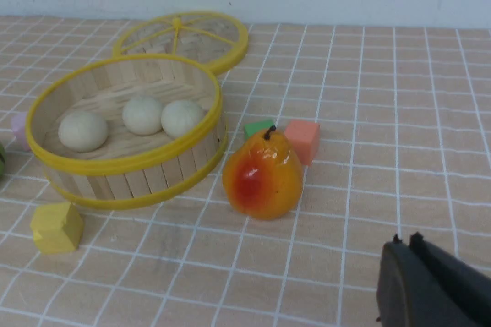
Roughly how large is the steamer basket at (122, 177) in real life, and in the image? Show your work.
Actual span ≈ 20.1 cm
Opposite edges: (34, 153), (221, 111)
Apparent span = √((221 - 34)² + (153 - 111)²) = 192 px
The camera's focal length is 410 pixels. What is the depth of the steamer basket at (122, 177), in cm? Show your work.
Depth = focal length × actual span / apparent span = 410 × 20.1 / 192 = 42.9 cm
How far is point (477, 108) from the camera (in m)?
0.526
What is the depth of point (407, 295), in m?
0.092
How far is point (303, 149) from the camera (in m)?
0.459
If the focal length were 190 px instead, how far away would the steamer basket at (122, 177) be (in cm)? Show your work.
Depth = focal length × actual span / apparent span = 190 × 20.1 / 192 = 19.9 cm
